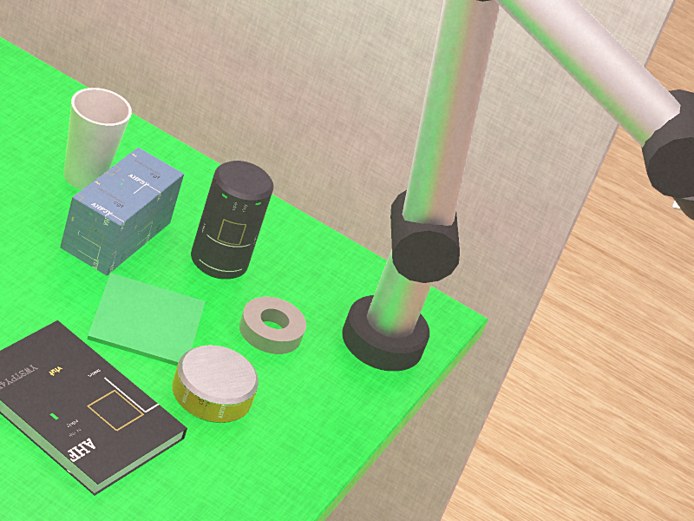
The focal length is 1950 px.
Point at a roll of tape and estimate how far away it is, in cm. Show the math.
Position in the image: (268, 334)
Edge pixels: (242, 314), (302, 336)
Size in pixels = √((302 - 242)² + (336 - 314)²) = 64 px
Actual size ≈ 6.9 cm
Distance from the camera = focal length × actual size / size in pixels = 1950 × 6.9 / 64 = 210.2 cm
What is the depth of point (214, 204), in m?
2.097
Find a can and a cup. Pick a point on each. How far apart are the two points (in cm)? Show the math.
Can: at (232, 220), depth ≈ 209.5 cm
Cup: at (94, 134), depth ≈ 214.5 cm
Offset across the image ≈ 18.2 cm
Depth offset = 214.5 - 209.5 = 5.0 cm
Total distance = √(offset across the image² + depth offset²) = √(18.2² + 5.0²) = 18.9 cm
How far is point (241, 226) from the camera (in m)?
2.101
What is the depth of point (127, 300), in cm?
207.5
